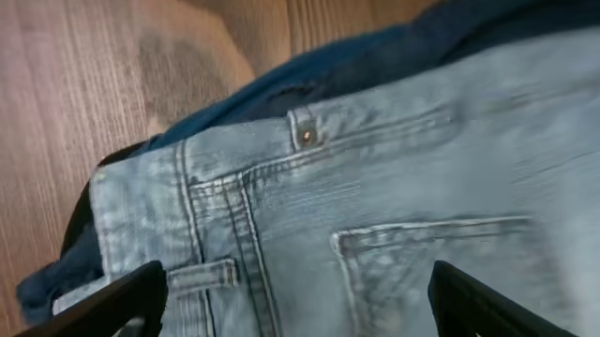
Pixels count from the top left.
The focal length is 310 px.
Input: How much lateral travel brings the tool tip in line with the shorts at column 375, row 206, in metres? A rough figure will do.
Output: Right 0.04 m.
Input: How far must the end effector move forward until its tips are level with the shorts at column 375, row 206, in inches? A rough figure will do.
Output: 3 in.
